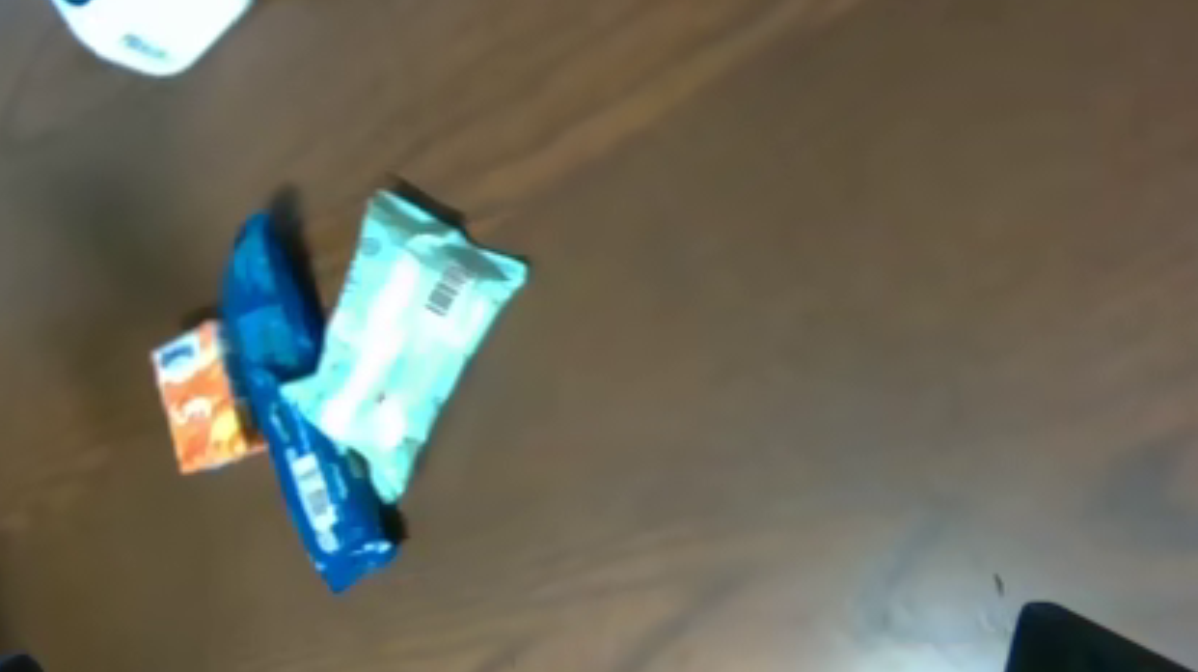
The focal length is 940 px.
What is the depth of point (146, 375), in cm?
57.7
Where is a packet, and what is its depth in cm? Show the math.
Pixel: (432, 288)
Opposite edges: (337, 442), (454, 229)
Apparent size = sqrt((454 - 337)^2 + (442 - 229)^2) = 243 px
Physical size: about 11.4 cm
Depth = focal length * physical size / apparent size = 940 * 11.4 / 243 = 44.1 cm
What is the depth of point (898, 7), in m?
0.334
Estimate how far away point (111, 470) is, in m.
0.604
